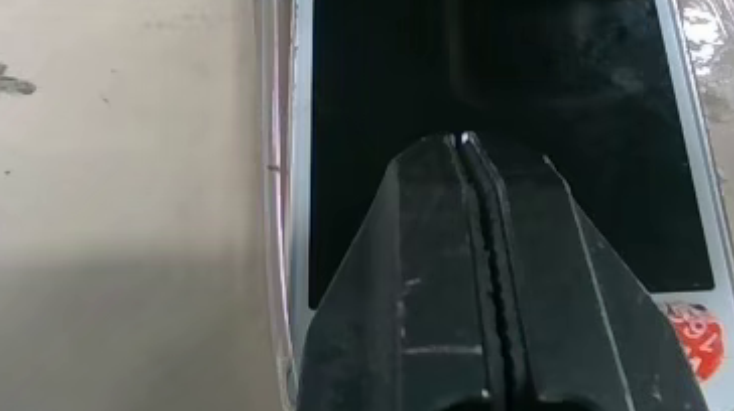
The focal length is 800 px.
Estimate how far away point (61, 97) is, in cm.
11.4
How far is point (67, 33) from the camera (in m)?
0.119
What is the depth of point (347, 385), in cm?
6.0
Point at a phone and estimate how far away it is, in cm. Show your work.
Location: (446, 15)
Edge pixels: (291, 73), (692, 82)
Apparent size = sqrt((692 - 291)^2 + (82 - 73)^2) = 401 px
Physical size ≈ 5.7 cm
Distance = focal length * physical size / apparent size = 800 * 5.7 / 401 = 11.4 cm
